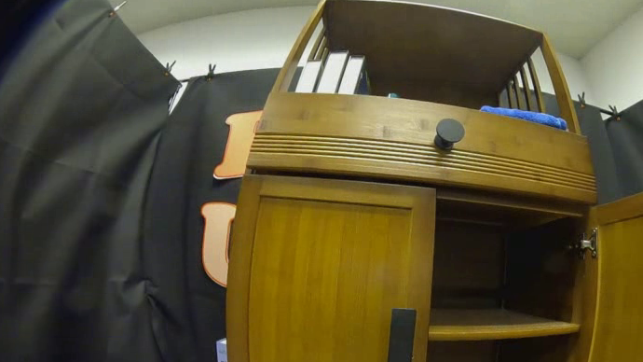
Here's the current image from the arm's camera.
Euclidean distance the wooden shoe cabinet located at <421, 143> to the point at <432, 20>:
51.3 centimeters
shallower of the dark vertical handle located at <400, 353> and the point at <305, 299>:
the dark vertical handle located at <400, 353>
distance camera to the wooden shoe cabinet located at <421, 143>:
40.8 centimeters
the blue cloth located at <523, 115> depth from viewpoint:
43.1 centimeters
the point at <432, 20> camera range:
65.3 centimeters
the point at <252, 223> range from camera:
39.9 centimeters
closer one (the point at <314, 218>, the point at <485, 355>):
the point at <314, 218>
